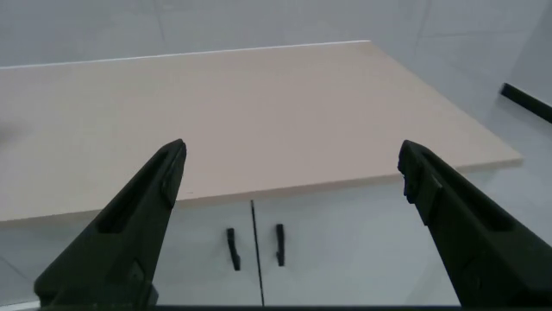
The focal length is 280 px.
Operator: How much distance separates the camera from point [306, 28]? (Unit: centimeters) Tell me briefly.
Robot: Estimated at 84.9 centimeters.
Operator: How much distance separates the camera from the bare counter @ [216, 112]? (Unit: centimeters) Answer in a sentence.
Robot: I'd estimate 52.0 centimeters.
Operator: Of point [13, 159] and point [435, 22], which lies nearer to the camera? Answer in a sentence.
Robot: Point [13, 159] is nearer the lens.
